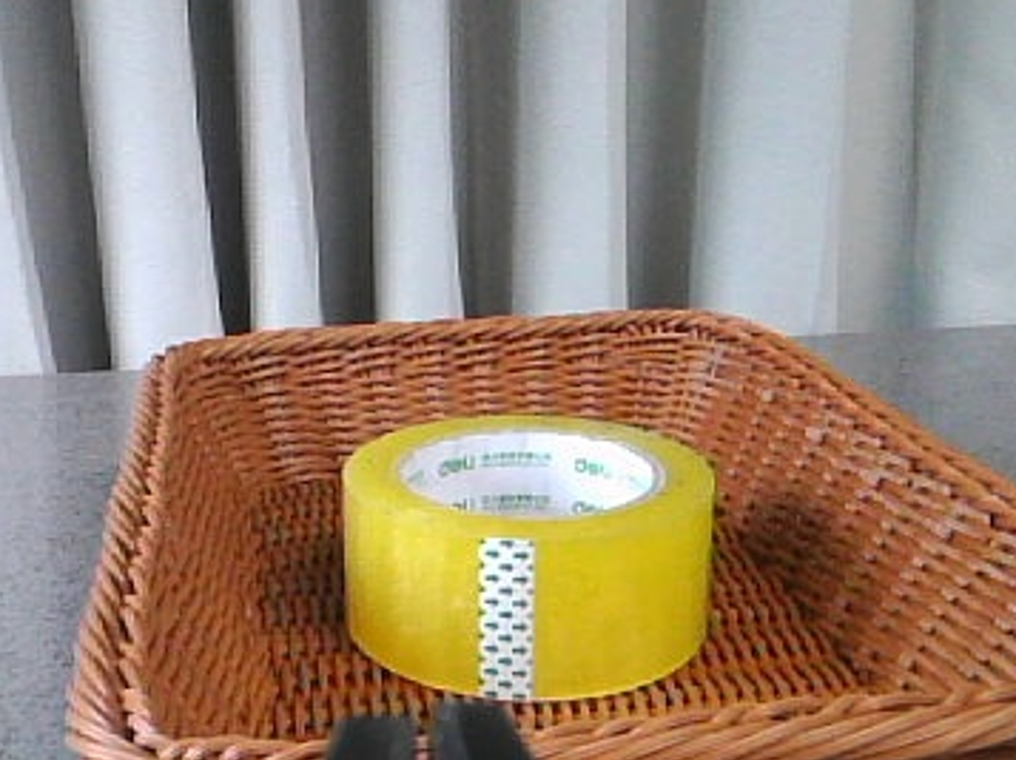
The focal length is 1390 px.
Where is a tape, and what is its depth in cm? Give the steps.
Location: (522, 550)
Edge pixels: (345, 557), (710, 557)
Apparent size = 710 - 345 = 365 px
True size ≈ 10.4 cm
Distance from the camera = focal length × true size / apparent size = 1390 × 10.4 / 365 = 39.6 cm
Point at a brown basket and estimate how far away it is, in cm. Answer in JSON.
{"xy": [934, 664], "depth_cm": 37.1}
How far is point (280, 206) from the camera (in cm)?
73.3
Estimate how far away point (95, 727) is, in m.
0.260
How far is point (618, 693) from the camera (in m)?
0.383
